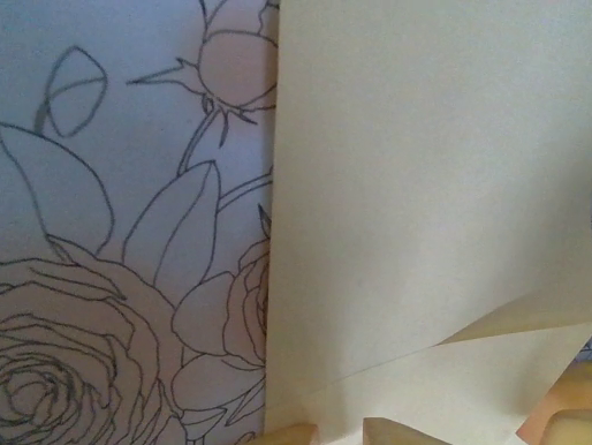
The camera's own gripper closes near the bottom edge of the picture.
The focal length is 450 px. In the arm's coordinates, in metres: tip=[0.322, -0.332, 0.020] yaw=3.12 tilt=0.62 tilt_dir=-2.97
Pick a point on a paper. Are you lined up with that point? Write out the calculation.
Paper: pixel (442, 173)
Spot straight below the gripper: (332, 435)
Error right in the picture ~ 0.026 m
Error up in the picture ~ 0.054 m
Picture right, in the arm's axes = (cos(yaw), sin(yaw)) = (cos(3.12), sin(3.12)) = (-1.000, 0.022)
Picture up, in the arm's axes = (-sin(yaw), cos(yaw)) = (-0.022, -1.000)
Move = error right * picture right + error up * picture up = 0.026 * (-1.000, 0.022) + 0.054 * (-0.022, -1.000) = (-0.027, -0.053) m
Target = tip + move = (0.322, -0.332) + (-0.027, -0.053) = (0.295, -0.385) m
Distance to move = sqrt((-0.027)**2 + (-0.053)**2) = 0.059 m
Lined up (within 0.02 m)? 0.059 >= 0.02, so no
